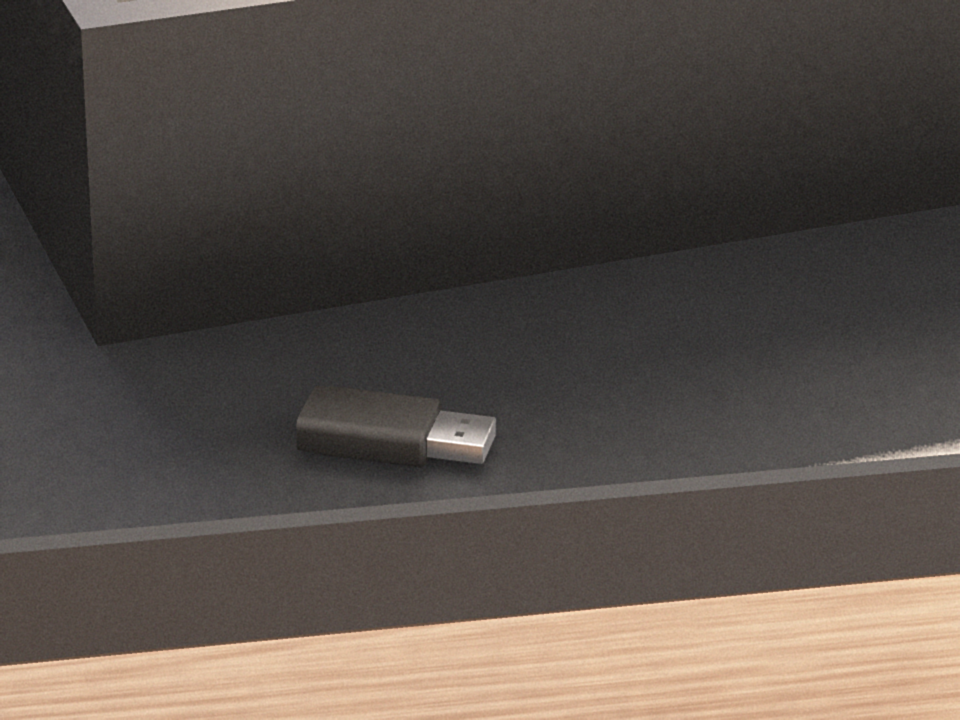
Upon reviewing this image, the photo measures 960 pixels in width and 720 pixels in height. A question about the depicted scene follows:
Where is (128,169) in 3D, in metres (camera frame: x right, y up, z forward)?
(-0.074, 0.040, 0.746)

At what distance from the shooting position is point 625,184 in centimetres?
79.1

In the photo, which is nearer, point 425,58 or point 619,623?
point 425,58

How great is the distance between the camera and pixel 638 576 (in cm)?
72.5

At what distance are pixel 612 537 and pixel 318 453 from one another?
6.3 cm

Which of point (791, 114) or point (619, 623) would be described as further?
point (619, 623)

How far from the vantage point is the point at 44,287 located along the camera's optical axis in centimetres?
78.7

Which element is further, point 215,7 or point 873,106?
point 873,106

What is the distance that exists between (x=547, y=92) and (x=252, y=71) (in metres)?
0.069

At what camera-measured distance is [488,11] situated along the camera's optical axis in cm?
75.8

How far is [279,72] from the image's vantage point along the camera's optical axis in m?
0.748

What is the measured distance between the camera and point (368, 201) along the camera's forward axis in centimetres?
77.0

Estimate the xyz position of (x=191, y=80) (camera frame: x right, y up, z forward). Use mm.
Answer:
(-61, 59, 741)

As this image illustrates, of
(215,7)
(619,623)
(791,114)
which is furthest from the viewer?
(619,623)

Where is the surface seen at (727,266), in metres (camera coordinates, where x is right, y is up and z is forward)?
(0.056, 0.021, 0.798)

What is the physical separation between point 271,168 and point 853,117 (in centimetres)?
13.9

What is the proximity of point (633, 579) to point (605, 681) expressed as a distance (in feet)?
4.059

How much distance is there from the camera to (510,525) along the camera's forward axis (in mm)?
714

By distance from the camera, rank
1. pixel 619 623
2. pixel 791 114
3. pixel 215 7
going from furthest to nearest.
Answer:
pixel 619 623, pixel 791 114, pixel 215 7

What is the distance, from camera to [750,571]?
730 mm

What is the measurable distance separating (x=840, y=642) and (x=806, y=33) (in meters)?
1.231

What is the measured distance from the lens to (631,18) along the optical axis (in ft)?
2.531

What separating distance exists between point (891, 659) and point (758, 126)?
121.2 cm
